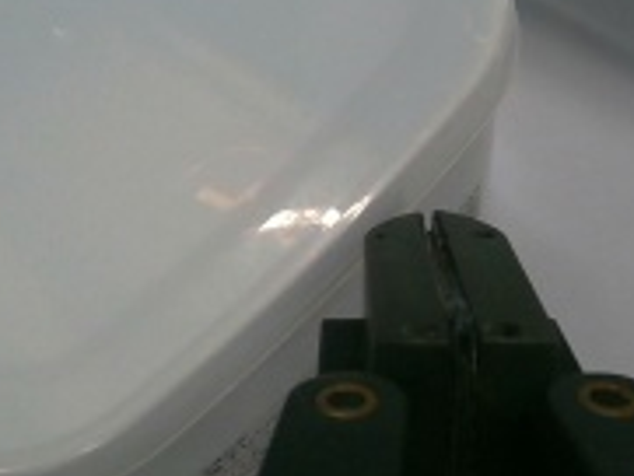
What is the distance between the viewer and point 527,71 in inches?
7.13

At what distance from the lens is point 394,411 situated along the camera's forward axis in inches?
2.77

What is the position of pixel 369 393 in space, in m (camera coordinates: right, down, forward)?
(0.005, 0.015, 0.073)

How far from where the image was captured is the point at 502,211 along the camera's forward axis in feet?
0.546

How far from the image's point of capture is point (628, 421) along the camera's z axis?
67 millimetres

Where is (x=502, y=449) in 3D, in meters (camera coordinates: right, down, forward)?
(0.019, 0.022, 0.078)

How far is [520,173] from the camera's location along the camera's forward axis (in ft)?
0.556

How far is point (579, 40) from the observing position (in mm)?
182

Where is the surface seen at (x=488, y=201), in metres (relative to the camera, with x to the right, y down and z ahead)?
(0.039, -0.008, 0.168)

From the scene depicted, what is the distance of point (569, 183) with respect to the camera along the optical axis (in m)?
0.166

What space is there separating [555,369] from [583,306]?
0.266ft

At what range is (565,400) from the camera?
0.071 m

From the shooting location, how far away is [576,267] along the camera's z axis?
0.516 feet
